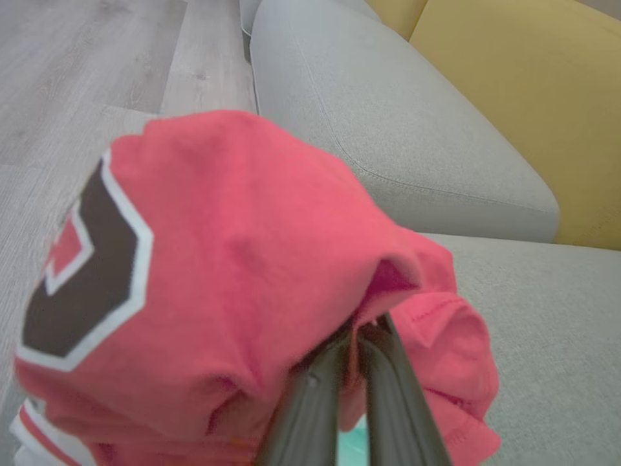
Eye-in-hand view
### Is the spot at pixel column 165, row 71 further back in the scene than the spot at pixel column 237, row 52? True or false?
False

### Depth reading at the spot at pixel column 532, row 235? In millimeters, please. Reply in plain English.
About 603 mm from the camera.

### Tell me the distance between the camera and the spot at pixel column 552, row 49. In millimeters, please. Reply in plain English.
It's roughly 712 mm from the lens.

### Please report the distance between the lens and the spot at pixel column 303, row 94. In millimeters, please. Reply in plain English.
I'd estimate 639 mm.

### What depth does the camera see the spot at pixel column 465, row 120 at? In millimeters, please. Reply in plain English.
Around 700 mm.

### What's the z-distance of the spot at pixel column 554, row 246 from the camera? In millimeters, please. Reply in plain English.
Roughly 444 mm from the viewpoint.

### Give an estimate of the distance between the spot at pixel column 237, row 52 and the spot at pixel column 554, row 246. In millimeters, please. Reply in plain English.
1528 mm or so.

